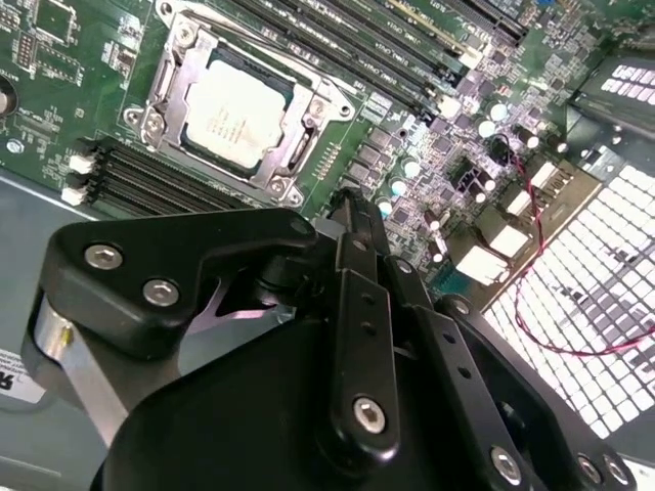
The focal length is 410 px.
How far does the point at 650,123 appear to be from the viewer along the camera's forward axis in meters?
0.156

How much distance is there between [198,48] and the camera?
0.187 m

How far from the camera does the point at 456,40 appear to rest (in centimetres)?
18.9

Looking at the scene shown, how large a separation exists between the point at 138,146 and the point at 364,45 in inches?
5.12

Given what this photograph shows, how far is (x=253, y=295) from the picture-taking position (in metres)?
0.111

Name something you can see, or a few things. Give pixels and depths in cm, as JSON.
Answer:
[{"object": "cpu", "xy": [237, 115], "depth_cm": 20.1}]

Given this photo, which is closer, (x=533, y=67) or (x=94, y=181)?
(x=533, y=67)

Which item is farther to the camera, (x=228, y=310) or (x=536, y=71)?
(x=536, y=71)

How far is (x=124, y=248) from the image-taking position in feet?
0.255

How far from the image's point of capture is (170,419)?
0.188 ft

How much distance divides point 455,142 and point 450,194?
0.030 metres

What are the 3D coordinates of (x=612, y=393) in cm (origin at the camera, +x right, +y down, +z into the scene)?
(10.2, 5.4, 14.2)

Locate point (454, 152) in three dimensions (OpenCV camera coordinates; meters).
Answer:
(0.069, -0.048, 0.218)

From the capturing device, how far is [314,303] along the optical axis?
0.351 ft

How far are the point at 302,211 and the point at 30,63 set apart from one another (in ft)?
0.509

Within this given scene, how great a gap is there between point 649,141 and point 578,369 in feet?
0.334

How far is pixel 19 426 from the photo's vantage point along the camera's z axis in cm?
13.8

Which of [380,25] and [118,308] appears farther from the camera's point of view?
[380,25]
